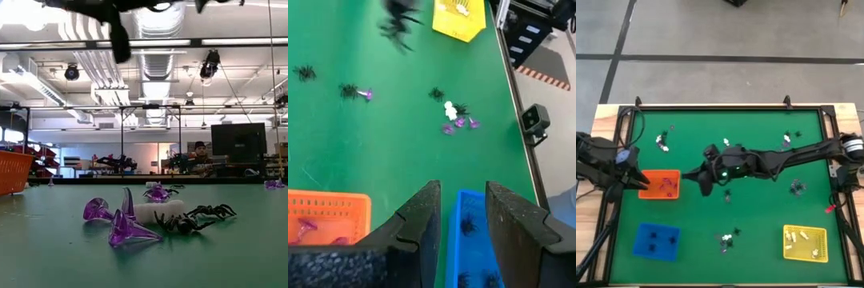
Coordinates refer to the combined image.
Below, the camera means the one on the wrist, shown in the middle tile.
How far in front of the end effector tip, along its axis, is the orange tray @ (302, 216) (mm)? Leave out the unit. 150
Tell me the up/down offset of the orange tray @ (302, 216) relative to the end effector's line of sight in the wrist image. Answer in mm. down by 119
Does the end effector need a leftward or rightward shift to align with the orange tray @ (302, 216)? left
